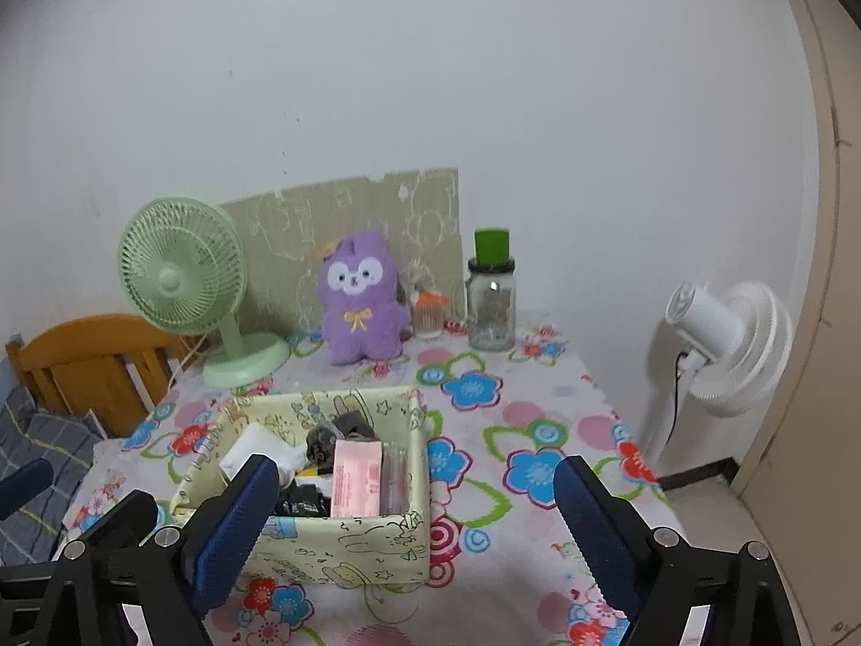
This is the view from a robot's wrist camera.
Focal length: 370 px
Query: Going sideways from the right border of the picture to the purple plush, would the path cross the white fan seen at (729, 322)'s horizontal position?
Result: yes
Query: An arm moving in from the image's left side grabs the first object it reaches horizontally. Which is it, the white fan seen at (729, 322) or the green lid?
Result: the green lid
Query: From the camera's view, can you rule out the green desk fan seen at (180, 249) being to the left of the purple plush?
Result: no
